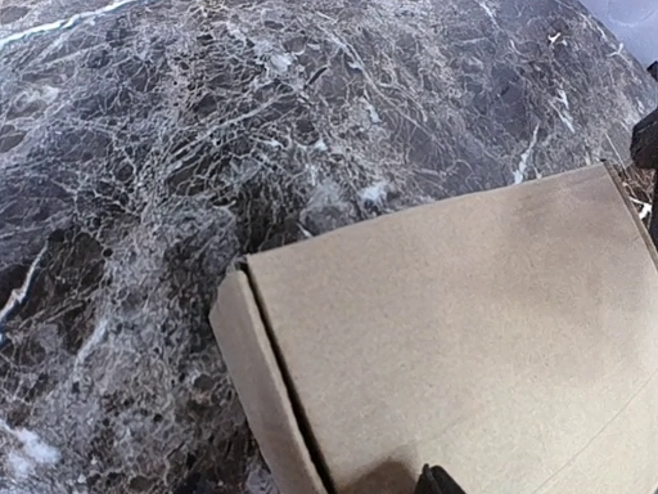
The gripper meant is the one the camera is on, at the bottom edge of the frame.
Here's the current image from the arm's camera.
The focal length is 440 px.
The axial distance from the jaws to the box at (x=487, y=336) is 34 millimeters.
The TCP must translate sideways to align with the box, by 48 millimeters to the right.
The gripper, to aim squarely at the box, must move in the image up.
